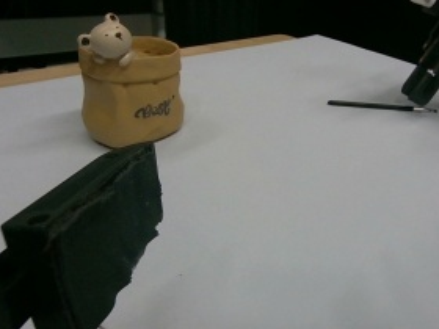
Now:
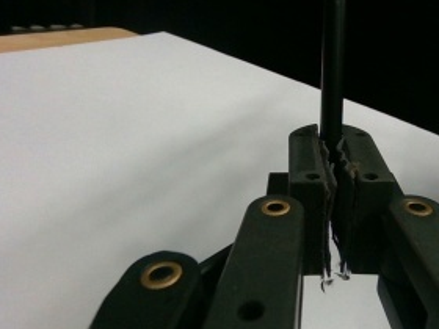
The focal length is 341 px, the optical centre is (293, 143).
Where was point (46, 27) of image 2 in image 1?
[218, 44]
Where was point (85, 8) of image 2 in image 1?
[246, 27]
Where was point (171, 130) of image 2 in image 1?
[329, 93]
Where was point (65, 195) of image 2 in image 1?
[275, 118]
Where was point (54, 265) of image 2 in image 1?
[276, 144]
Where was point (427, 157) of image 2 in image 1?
out of view
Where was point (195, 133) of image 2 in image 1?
[345, 96]
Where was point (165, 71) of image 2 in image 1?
[321, 60]
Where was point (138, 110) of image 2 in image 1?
[307, 81]
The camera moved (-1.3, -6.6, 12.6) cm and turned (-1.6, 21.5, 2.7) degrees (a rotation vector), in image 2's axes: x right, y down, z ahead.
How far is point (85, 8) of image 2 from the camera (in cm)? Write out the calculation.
In image 1: (246, 27)
Lens distortion: small
With the camera's turn undone = (246, 27) rotated by (1.6, -21.5, -2.7) degrees = (93, 5)
Parallax in x = 93 − 85 = 8 px, too small to triangulate
Depth ≈ 205.1 cm
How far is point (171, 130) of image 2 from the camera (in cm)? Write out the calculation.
In image 1: (329, 93)
Lens distortion: small
With the camera's turn undone = (329, 93) rotated by (1.6, -21.5, -2.7) degrees = (196, 83)
Parallax in y = 83 − 130 = -47 px
Pixels from centre = 83 − 143 = -60 px
Depth = (focal length × move down − pixels from centre × move ahead) ÷ parallax = (341 × (-6.6) − (-60) × 12.6) ÷ (-47) = (-2250.6 − (-756)) ÷ (-47) = -1494.6 ÷ (-47) = 31.8 cm
